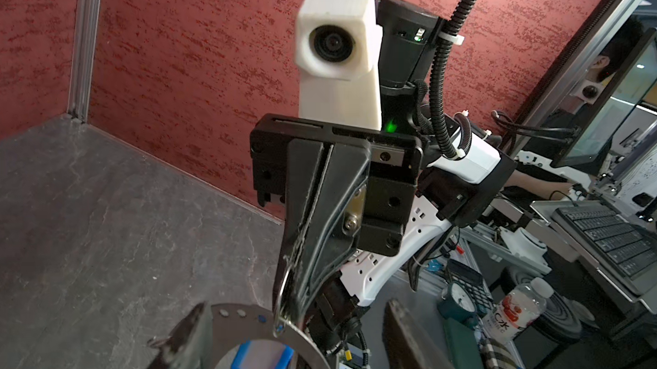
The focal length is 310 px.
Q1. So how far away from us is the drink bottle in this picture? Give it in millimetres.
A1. 724 mm, roughly.

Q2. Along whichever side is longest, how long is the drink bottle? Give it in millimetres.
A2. I'd put the drink bottle at 180 mm.

